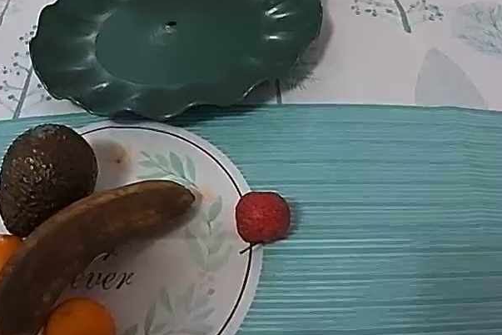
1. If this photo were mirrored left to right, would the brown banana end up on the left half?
no
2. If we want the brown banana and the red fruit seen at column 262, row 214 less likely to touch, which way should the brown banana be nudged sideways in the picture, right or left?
left
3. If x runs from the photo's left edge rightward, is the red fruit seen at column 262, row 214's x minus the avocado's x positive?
yes
